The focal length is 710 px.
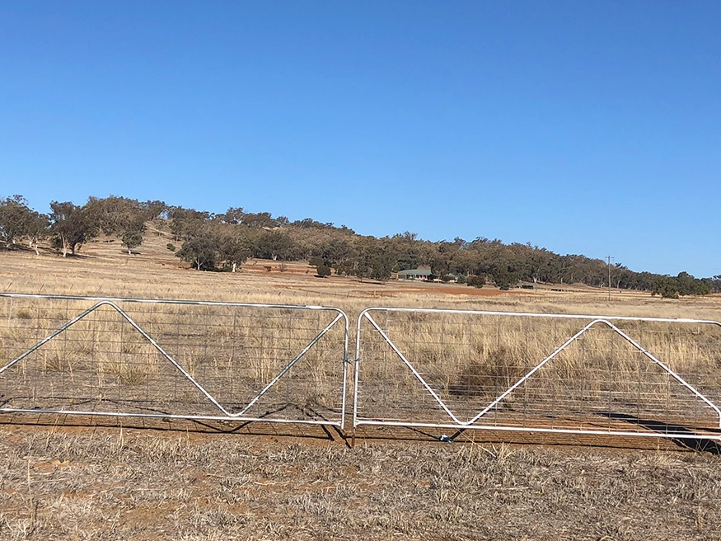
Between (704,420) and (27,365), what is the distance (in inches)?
421

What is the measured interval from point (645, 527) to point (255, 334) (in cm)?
1220

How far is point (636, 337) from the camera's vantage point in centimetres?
1923

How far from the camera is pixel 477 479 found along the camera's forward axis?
6.61m

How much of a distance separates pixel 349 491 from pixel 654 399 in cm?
759

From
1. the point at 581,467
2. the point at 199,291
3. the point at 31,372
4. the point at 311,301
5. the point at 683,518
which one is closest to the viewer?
the point at 683,518

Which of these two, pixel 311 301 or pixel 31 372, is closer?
pixel 31 372

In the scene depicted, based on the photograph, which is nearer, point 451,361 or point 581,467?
point 581,467

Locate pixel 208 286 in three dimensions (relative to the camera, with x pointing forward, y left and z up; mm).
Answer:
(46025, 9880, -1052)

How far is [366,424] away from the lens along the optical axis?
8998 mm

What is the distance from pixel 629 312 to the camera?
1526 inches

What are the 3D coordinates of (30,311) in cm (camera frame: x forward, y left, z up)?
(1910, 887, -110)

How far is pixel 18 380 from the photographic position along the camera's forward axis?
35.5 ft

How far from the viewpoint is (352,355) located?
14.9 metres

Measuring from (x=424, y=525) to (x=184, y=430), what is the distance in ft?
12.6

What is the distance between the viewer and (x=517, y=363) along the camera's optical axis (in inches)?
511

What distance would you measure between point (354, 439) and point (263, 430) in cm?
113

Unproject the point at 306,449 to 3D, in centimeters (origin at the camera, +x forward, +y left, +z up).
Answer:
(758, 58, -191)

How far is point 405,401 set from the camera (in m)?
10.8

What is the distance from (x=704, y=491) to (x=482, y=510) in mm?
2261

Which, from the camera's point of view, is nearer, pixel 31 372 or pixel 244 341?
pixel 31 372

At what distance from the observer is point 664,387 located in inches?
511

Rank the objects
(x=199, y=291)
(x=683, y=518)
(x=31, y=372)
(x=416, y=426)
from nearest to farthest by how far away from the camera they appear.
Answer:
1. (x=683, y=518)
2. (x=416, y=426)
3. (x=31, y=372)
4. (x=199, y=291)
